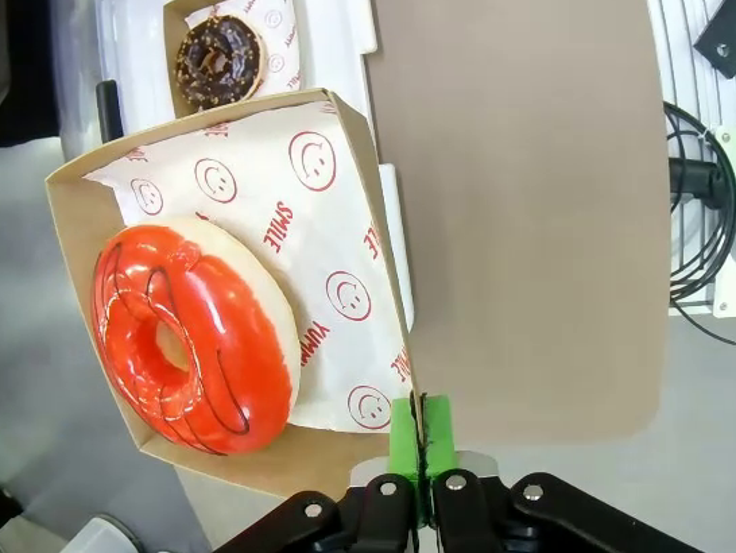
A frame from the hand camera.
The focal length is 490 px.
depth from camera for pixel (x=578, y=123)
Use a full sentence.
The distance between the lens and pixel (x=578, y=123) is 385 millimeters.
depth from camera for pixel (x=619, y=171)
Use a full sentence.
The distance between the lens and pixel (x=619, y=171) is 389 millimeters.
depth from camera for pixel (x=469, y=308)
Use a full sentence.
The distance between the lens and pixel (x=469, y=308) is 445 millimeters.
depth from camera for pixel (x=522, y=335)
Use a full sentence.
The distance between the lens and pixel (x=522, y=335) is 445 millimeters.
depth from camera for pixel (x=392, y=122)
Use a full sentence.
The distance between the lens and pixel (x=392, y=122) is 408 millimeters.
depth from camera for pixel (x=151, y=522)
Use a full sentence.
The distance between the lens and pixel (x=151, y=522) is 1865 millimeters.
